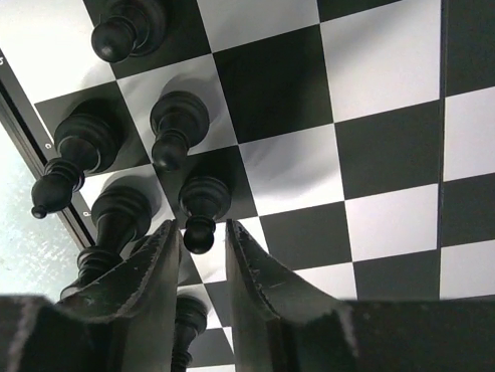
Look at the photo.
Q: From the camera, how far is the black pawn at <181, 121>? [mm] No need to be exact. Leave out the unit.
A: 133
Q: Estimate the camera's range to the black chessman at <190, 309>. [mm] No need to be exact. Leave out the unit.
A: 198
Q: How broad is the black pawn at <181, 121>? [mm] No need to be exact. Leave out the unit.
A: 19
